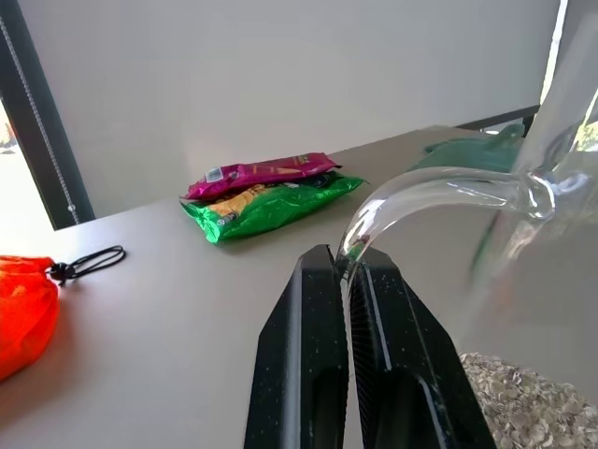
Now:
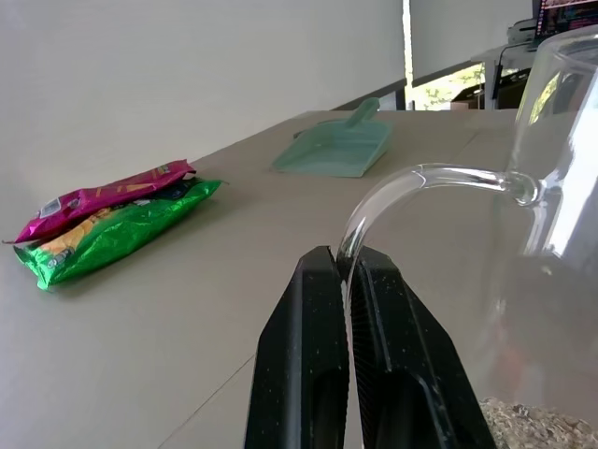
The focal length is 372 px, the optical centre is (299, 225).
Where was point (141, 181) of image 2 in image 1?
[286, 166]
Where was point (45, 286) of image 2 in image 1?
[214, 240]
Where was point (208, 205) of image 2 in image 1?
[345, 199]
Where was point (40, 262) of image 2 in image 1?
[209, 219]
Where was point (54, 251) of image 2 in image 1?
[221, 212]
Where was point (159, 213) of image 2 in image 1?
[307, 198]
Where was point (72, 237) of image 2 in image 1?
[236, 203]
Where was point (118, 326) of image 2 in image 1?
[277, 286]
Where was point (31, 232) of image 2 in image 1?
[200, 192]
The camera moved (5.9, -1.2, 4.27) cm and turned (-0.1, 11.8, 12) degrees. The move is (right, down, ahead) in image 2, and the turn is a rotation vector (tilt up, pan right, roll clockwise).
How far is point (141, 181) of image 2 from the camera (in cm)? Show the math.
Match in image 1: (286, 166)
Lens distortion: small
Without the rotation = (286, 166) rotated by (0.1, -11.8, -12) degrees = (196, 176)
Parallax in x = 196 − 141 = 55 px
Pixels from centre = 196 − 299 = -103 px
Depth = (focal length × move right − pixels from centre × move ahead) ÷ parallax = (372 × 5.9 − (-103) × 4.27) ÷ 55 = (2194.8 − (-439.81)) ÷ 55 = 2634.61 ÷ 55 = 47.9 cm
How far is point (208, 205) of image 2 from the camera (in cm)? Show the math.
Match in image 1: (345, 199)
Lens distortion: small
Without the rotation = (345, 199) rotated by (0.1, -11.8, -12) degrees = (262, 197)
Parallax in x = 262 − 208 = 54 px
Pixels from centre = 262 − 299 = -37 px
Depth = (focal length × move right − pixels from centre × move ahead) ÷ parallax = (372 × 5.9 − (-37) × 4.27) ÷ 54 = (2194.8 − (-157.99)) ÷ 54 = 2352.79 ÷ 54 = 43.6 cm
